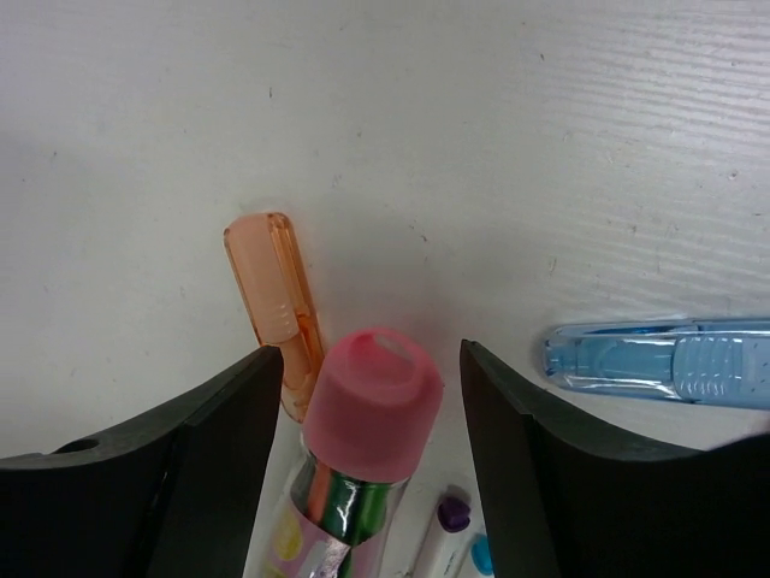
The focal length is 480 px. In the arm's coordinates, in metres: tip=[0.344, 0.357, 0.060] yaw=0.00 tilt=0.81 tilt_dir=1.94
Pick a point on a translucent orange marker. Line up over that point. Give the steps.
Translucent orange marker: at (273, 293)
Spot straight below the gripper: (380, 347)
Gap right in the image ≈ -0.046 m
Gap up in the image ≈ 0.016 m
Image right, in the arm's axes = (cos(yaw), sin(yaw)) = (cos(0.00), sin(0.00)) = (1.000, 0.000)
Image up, in the arm's axes = (-sin(yaw), cos(yaw)) = (0.000, 1.000)
Move = gap right × image right + gap up × image up = -0.046 × (1.000, 0.000) + 0.016 × (0.000, 1.000) = (-0.046, 0.016) m
Goal = tip + move = (0.344, 0.357) + (-0.046, 0.016) = (0.298, 0.373) m
Distance to move = √((-0.046)² + 0.016²) = 0.049 m
Already lined up (within 0.02 m)? 0.049 ≥ 0.02, so no
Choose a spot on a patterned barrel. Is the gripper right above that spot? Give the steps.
Patterned barrel: at (371, 390)
Spot straight below the gripper: (380, 347)
Gap right in the image ≈ 0.001 m
Gap up in the image ≈ -0.010 m
Image right, in the arm's axes = (cos(yaw), sin(yaw)) = (cos(0.00), sin(0.00)) = (1.000, 0.000)
Image up, in the arm's axes = (-sin(yaw), cos(yaw)) = (0.000, 1.000)
Move = gap right × image right + gap up × image up = 0.001 × (1.000, 0.000) + (-0.010) × (0.000, 1.000) = (0.001, -0.010) m
Goal = tip + move = (0.344, 0.357) + (0.001, -0.010) = (0.345, 0.347) m
Distance to move = √(0.001² + (-0.010)²) = 0.010 m
Lined up (within 0.02 m)? 0.010 < 0.02, so yes
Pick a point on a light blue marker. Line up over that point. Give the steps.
Light blue marker: at (661, 363)
Spot straight below the gripper: (380, 347)
Gap right in the image ≈ 0.083 m
Gap up in the image ≈ 0.000 m
Image right, in the arm's axes = (cos(yaw), sin(yaw)) = (cos(0.00), sin(0.00)) = (1.000, 0.000)
Image up, in the arm's axes = (-sin(yaw), cos(yaw)) = (0.000, 1.000)
Move = gap right × image right + gap up × image up = 0.083 × (1.000, 0.000) + 0.000 × (0.000, 1.000) = (0.083, 0.000) m
Goal = tip + move = (0.344, 0.357) + (0.083, 0.000) = (0.427, 0.357) m
Distance to move = √(0.083² + 0.000²) = 0.083 m
Already lined up (within 0.02 m)? 0.083 ≥ 0.02, so no
